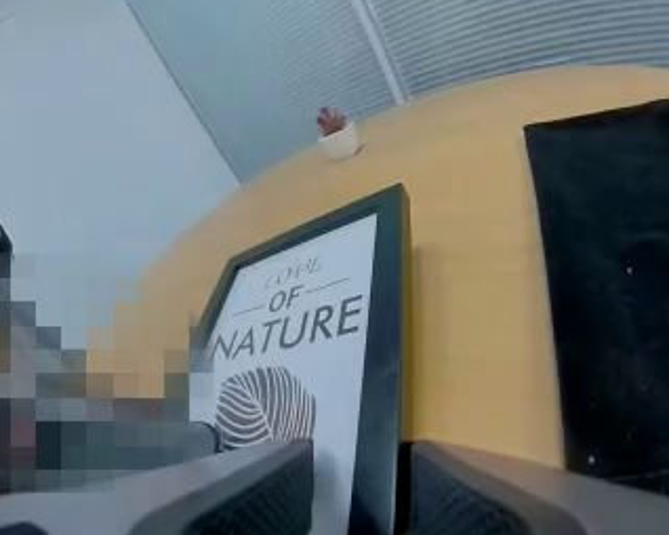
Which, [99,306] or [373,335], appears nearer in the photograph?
[373,335]

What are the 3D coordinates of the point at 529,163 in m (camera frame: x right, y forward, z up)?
(0.171, 0.247, 0.094)

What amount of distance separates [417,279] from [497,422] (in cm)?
10.6

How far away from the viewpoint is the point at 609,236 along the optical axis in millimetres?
134

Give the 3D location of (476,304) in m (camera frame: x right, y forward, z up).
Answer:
(0.076, 0.159, -0.019)

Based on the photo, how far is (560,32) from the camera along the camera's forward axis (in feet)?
2.06

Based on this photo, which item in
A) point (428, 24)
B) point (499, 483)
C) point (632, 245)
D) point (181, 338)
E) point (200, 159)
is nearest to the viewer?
point (499, 483)

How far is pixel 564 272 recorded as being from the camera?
0.14 m

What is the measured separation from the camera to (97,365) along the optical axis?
1.192 feet

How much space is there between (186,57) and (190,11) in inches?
9.86

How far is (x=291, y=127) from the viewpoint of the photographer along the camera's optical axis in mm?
1375

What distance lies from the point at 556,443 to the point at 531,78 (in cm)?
64.3

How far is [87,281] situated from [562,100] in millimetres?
1886

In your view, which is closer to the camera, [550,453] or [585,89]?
[550,453]

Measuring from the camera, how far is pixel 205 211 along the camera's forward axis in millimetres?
1776

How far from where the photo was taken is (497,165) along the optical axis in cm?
27.0

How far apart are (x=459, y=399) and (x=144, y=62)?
207.2 cm

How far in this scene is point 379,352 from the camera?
12.1 centimetres

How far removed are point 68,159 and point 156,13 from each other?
83.7cm

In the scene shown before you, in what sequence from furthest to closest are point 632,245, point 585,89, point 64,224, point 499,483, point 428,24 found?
point 64,224 > point 428,24 > point 585,89 > point 632,245 > point 499,483

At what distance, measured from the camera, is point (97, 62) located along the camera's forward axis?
1.30 metres

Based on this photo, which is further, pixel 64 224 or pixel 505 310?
pixel 64 224

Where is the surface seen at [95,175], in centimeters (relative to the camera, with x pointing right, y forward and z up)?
(-120.3, 138.4, 46.7)
